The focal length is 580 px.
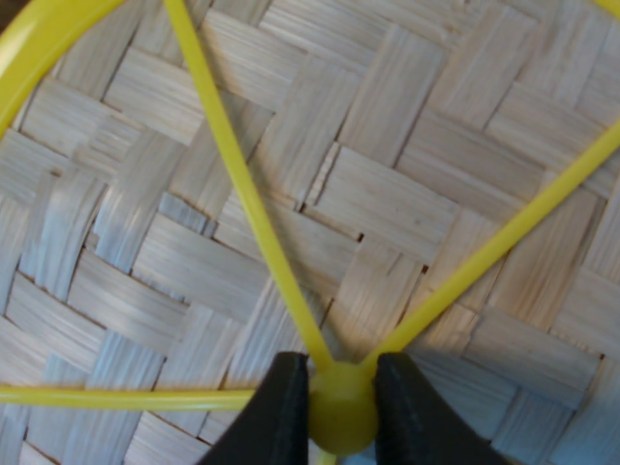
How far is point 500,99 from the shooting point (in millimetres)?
103

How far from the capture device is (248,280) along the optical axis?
11.5 centimetres

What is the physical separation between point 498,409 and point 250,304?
2.04 inches

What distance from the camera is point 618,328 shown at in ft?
0.346

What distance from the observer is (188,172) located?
11.6 centimetres

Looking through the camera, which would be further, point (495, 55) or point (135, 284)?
point (135, 284)

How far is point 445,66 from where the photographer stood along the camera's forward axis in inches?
4.10

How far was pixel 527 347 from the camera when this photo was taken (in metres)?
0.109

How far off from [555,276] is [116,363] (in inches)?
3.61

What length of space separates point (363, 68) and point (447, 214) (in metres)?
0.031

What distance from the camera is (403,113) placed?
107mm

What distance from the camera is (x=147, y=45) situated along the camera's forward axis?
0.390 feet

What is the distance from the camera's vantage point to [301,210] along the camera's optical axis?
0.369 feet

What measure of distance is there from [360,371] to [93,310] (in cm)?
6.1

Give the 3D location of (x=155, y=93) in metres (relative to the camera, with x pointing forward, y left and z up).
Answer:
(0.119, 0.031, 0.028)

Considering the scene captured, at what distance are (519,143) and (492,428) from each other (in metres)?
0.054

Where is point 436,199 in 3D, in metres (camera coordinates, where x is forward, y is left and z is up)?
(0.107, -0.023, 0.006)

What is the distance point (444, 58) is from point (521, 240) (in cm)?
3.5

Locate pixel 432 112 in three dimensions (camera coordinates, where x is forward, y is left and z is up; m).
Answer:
(0.105, -0.022, 0.022)
